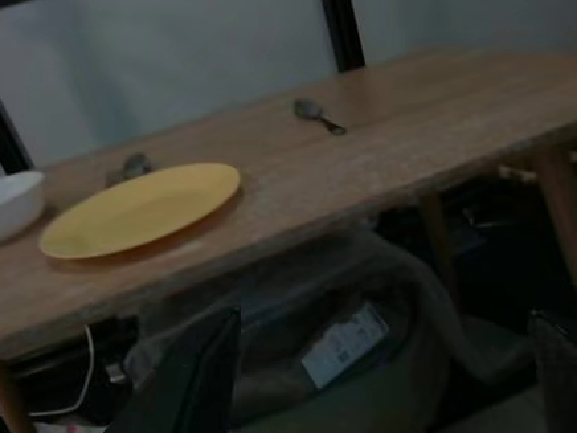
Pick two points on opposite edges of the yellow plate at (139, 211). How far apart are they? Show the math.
Actual size ≈ 21.5 cm
Edge pixels: (42, 250), (238, 172)
Size in the image = √((238 − 42)² + (250 − 172)²) = 211 px
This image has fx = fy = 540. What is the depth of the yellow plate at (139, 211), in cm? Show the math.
Distance = focal length × actual size / size in the image = 540 × 21.5 / 211 = 55.0 cm
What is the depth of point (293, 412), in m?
0.75
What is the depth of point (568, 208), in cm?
64.7
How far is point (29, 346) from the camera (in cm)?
45.6
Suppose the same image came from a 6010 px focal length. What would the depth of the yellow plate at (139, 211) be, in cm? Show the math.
Distance = focal length × actual size / size in the image = 6010 × 21.5 / 211 = 612.4 cm
